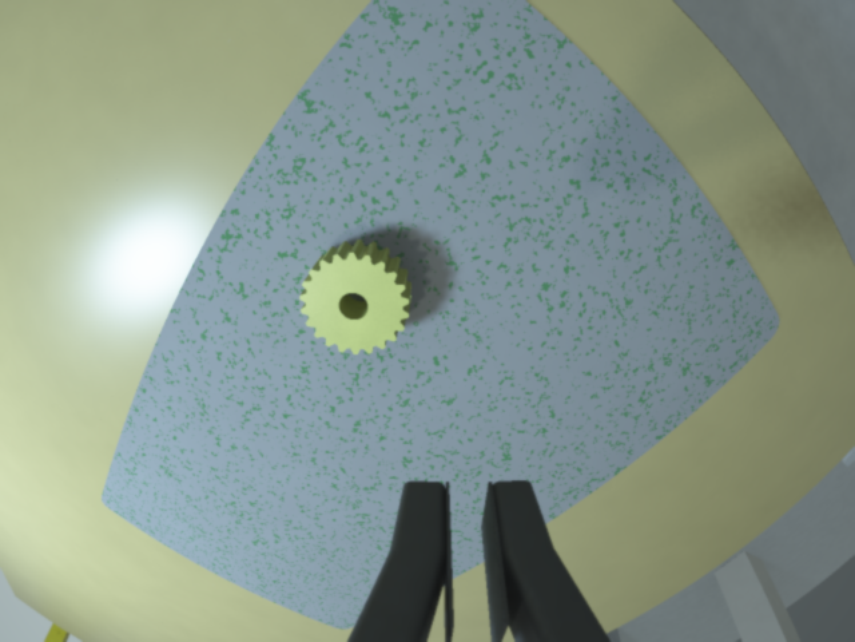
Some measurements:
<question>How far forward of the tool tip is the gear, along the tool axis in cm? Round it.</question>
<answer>12 cm</answer>
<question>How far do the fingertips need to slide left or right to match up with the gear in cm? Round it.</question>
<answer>Left 5 cm</answer>
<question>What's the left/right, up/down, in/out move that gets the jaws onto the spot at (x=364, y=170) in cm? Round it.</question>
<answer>Left 4 cm, up 6 cm and forward 14 cm</answer>
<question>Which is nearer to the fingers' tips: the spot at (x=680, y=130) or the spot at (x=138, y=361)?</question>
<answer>The spot at (x=680, y=130)</answer>
